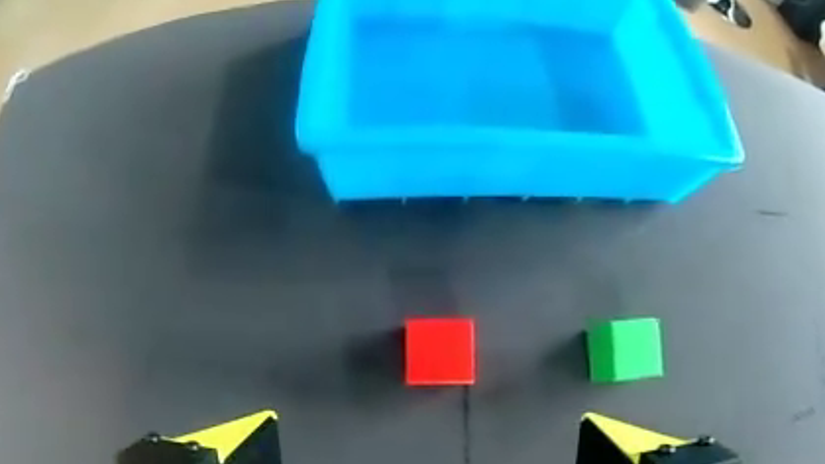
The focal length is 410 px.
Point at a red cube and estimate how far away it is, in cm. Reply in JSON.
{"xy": [440, 350], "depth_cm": 18.1}
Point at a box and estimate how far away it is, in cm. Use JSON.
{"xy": [507, 160], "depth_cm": 18.5}
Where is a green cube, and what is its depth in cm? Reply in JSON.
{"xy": [625, 350], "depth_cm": 18.1}
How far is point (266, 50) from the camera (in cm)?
25.9
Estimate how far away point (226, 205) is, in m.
0.23
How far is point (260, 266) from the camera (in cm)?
21.6
